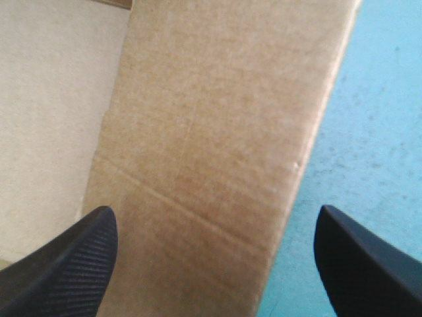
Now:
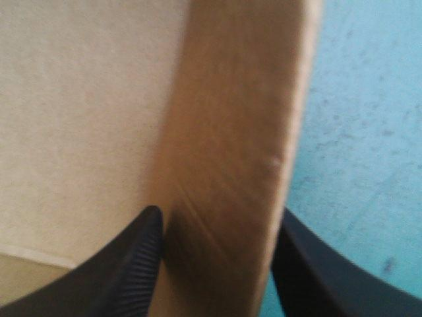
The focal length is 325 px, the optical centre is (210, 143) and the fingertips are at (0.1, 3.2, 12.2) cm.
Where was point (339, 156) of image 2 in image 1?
[333, 183]
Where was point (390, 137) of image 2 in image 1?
[378, 169]
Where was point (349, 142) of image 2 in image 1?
[343, 171]
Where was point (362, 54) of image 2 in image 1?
[355, 96]
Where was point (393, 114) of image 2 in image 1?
[380, 149]
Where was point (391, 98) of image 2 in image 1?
[379, 135]
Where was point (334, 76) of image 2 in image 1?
[330, 113]
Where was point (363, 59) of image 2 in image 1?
[355, 100]
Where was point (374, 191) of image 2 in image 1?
[364, 216]
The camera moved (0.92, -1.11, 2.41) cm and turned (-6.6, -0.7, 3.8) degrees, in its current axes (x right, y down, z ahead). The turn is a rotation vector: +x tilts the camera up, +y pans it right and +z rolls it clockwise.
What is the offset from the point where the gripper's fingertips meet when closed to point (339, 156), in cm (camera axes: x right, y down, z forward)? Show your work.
In image 1: (333, 183)
Lens distortion: small
With the camera's turn undone = (333, 183) rotated by (6.6, 0.7, -3.8) degrees = (338, 137)
Shift in y = 137 − 156 = -19 px
Pixels from centre = 137 − 143 = -6 px
Depth = (focal length × move down − pixels from centre × move ahead) / shift = (325 × (-1.11) − (-6) × 2.41) / (-19) = (-360.75 − (-14.46)) / (-19) = -346.29 / (-19) = 18.2 cm
Right of the camera = (x − centre x) × depth / focal length = (339 − 210) × 18.2 / 325 = 7.2 cm
Down from the camera = (y − centre y) × depth / focal length = (156 − 143) × 18.2 / 325 = 0.7 cm
Offset = (right, down, depth) − fingertips = (7.2, 0.7, 18.2) − (0.1, 3.2, 12.2) = (7.1, -2.5, 6.0) cm
Would closing now pinch that exact spot? no
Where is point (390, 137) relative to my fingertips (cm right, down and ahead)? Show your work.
In image 1: (378, 169)
Lens distortion: small
With the camera's turn undone = (378, 169) rotated by (6.6, 0.7, -3.8) degrees = (383, 120)
Shift in y = 120 − 137 = -17 px
Pixels from centre = 120 − 143 = -23 px
Depth = (focal length × move down − pixels from centre × move ahead) / shift = (325 × (-1.11) − (-23) × 2.41) / (-17) = (-360.75 − (-55.43)) / (-17) = -305.32 / (-17) = 18.0 cm
Right of the camera ≈ 9.8 cm
Down from the camera ≈ -0.3 cm
Offset = (right, down, depth) − fingertips = (9.8, -0.3, 18.0) − (0.1, 3.2, 12.2) = (9.7, -3.5, 5.8) cm
Would closing now pinch that exact spot? no
